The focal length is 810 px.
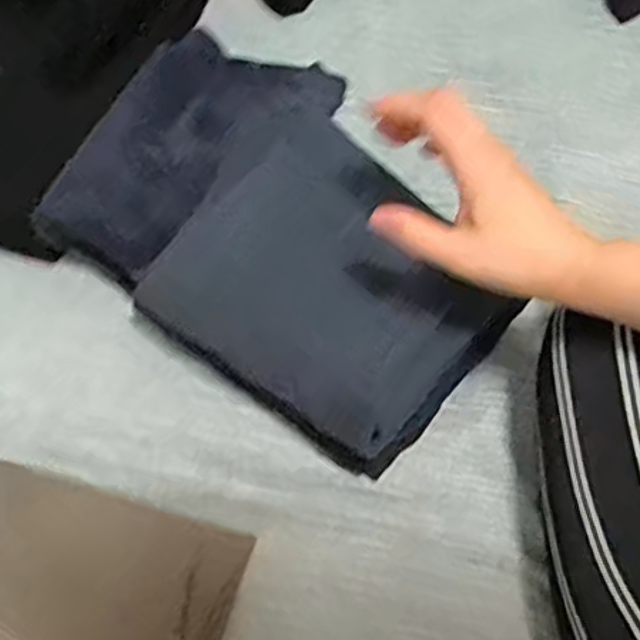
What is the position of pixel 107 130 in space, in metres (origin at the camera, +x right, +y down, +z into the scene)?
(-0.148, -0.136, 0.587)

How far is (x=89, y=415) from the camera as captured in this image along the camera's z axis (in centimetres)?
58.8

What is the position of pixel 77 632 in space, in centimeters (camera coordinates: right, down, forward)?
(-12.2, 15.9, 47.0)

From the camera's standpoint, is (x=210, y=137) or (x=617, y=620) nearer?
(x=617, y=620)

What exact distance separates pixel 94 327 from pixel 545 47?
41.8cm

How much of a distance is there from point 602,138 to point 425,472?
30.0 centimetres

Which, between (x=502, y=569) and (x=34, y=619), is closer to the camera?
(x=34, y=619)

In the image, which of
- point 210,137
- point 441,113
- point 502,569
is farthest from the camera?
point 210,137

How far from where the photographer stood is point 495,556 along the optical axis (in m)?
0.541

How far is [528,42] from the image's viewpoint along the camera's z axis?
2.123 ft

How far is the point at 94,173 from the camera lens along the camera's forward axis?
1.872 feet

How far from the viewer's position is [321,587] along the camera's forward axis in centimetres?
54.0

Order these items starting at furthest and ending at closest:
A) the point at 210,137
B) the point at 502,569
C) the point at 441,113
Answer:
the point at 210,137, the point at 502,569, the point at 441,113

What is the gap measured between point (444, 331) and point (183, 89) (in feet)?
0.919

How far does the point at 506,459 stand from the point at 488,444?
16 millimetres

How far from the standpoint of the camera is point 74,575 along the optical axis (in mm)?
494

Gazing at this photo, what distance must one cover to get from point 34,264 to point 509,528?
1.256 ft

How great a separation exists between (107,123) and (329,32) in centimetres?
20.3

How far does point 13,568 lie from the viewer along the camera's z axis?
478 mm

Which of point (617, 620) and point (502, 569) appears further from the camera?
point (502, 569)

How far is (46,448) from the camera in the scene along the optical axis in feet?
1.920

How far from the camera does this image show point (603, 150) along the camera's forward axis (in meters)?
0.616

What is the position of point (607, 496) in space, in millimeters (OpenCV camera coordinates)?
(159, 97, 442)
